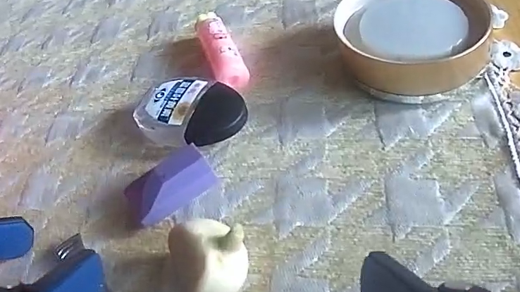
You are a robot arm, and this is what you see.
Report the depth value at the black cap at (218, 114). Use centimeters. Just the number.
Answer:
23.2
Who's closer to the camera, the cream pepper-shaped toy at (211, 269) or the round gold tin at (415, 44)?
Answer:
cream pepper-shaped toy
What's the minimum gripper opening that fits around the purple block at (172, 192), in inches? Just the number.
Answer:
0.8
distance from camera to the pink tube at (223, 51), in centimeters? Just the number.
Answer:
25.8
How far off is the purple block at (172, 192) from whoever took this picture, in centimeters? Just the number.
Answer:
20.7
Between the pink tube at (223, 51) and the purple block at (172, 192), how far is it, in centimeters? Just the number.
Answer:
8.4
